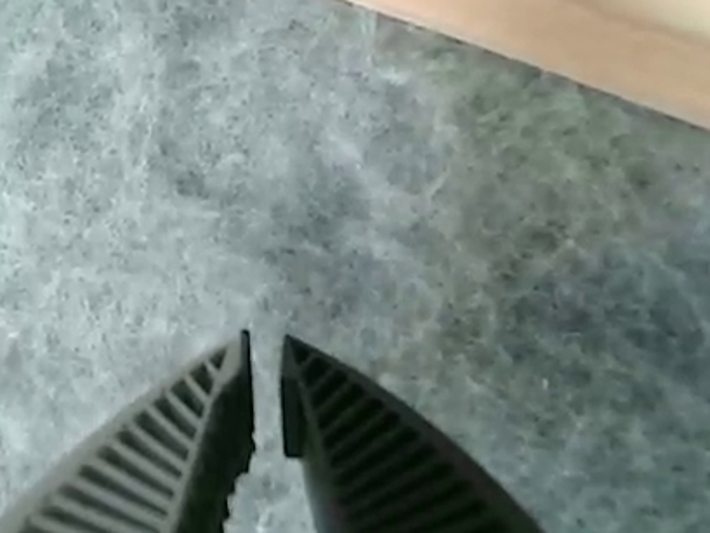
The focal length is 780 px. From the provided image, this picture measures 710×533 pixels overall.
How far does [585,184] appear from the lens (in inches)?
5.13

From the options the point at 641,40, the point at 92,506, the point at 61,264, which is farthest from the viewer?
the point at 61,264

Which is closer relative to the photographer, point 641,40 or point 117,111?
point 641,40

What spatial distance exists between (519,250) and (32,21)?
0.401 feet

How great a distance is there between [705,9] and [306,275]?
0.258ft

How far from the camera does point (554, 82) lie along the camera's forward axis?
13.3 centimetres

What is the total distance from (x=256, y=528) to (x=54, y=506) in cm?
6.5

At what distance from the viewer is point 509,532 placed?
8.5cm

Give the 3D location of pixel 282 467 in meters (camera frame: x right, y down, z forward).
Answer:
(-0.014, 0.038, 0.147)

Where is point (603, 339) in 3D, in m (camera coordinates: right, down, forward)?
(0.040, 0.012, 0.128)

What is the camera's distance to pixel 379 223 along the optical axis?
0.143 m

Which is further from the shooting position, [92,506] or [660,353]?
[660,353]

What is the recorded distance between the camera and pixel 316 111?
0.148m

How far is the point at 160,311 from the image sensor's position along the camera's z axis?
0.160 metres

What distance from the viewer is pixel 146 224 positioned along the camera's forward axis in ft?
0.532

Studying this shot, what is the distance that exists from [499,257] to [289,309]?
0.041 m

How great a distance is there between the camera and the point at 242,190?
6.05 inches

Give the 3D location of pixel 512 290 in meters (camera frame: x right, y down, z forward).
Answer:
(0.027, 0.004, 0.134)

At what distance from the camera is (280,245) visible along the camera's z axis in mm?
150

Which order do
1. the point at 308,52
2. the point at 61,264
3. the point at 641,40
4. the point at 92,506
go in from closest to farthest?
1. the point at 92,506
2. the point at 641,40
3. the point at 308,52
4. the point at 61,264

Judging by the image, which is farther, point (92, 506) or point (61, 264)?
point (61, 264)

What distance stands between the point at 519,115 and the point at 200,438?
76 mm

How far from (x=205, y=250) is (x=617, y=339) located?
0.258 feet
